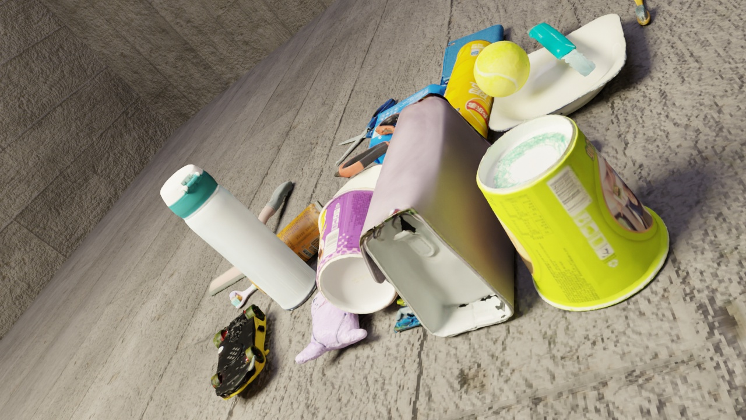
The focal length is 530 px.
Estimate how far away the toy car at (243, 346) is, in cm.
67.0
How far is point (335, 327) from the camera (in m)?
0.570
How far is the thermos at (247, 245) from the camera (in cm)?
68.3
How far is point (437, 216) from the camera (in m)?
0.453
